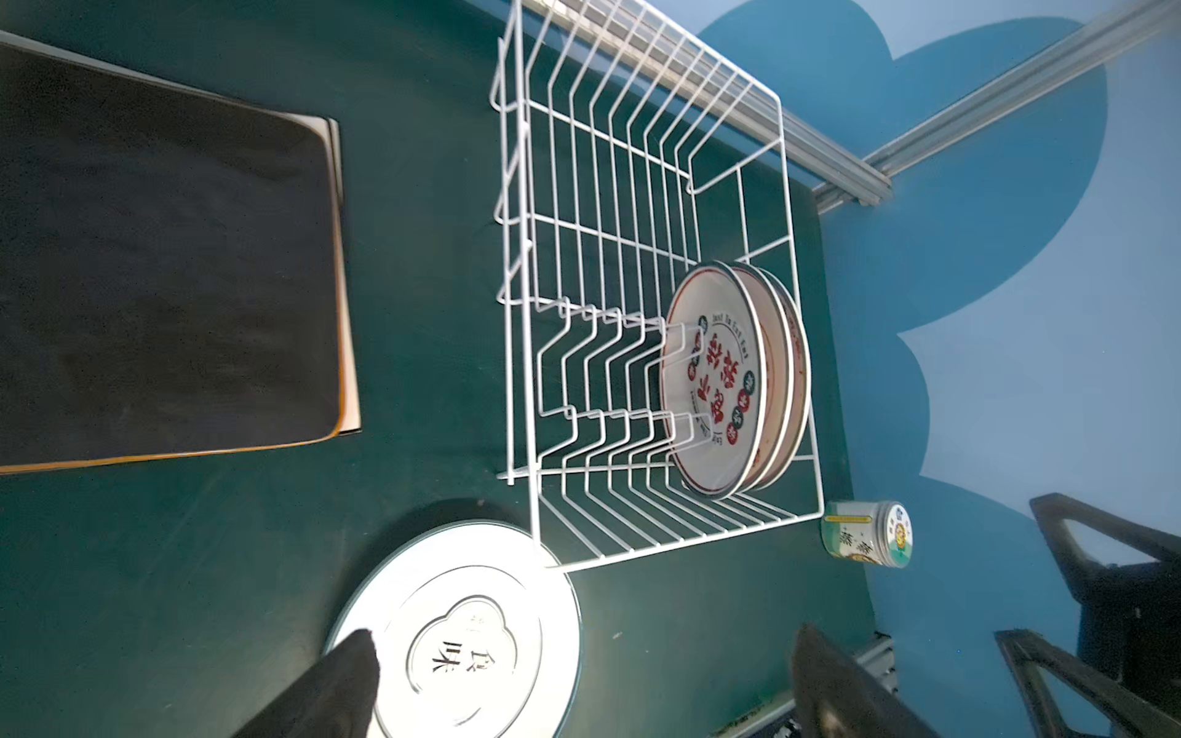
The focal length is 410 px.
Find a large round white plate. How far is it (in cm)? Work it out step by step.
Pixel: (469, 616)
Edges: (333, 629), (579, 629)
Apparent span = 579 − 333 = 246 px
True span ≈ 19.0 cm
Distance = focal length × true span ÷ apparent span = 410 × 19.0 ÷ 246 = 31.7 cm
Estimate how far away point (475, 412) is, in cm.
35.6
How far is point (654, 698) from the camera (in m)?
0.42
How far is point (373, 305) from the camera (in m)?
0.32
